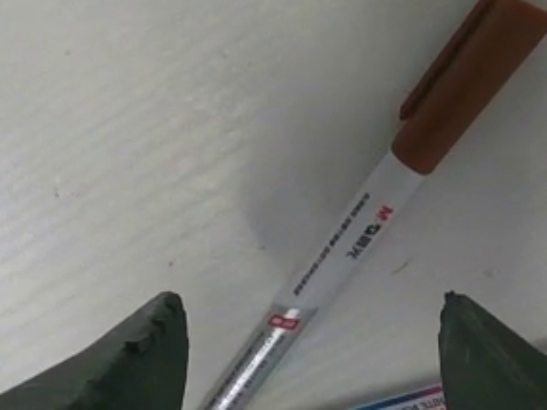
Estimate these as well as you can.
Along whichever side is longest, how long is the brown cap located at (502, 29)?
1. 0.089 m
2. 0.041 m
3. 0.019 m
2
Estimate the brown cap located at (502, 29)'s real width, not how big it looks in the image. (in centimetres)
1.4 cm.
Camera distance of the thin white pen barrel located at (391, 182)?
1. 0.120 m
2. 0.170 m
2
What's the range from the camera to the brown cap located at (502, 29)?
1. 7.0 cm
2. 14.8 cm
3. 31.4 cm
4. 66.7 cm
2
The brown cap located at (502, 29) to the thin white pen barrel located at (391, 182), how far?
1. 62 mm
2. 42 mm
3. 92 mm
2
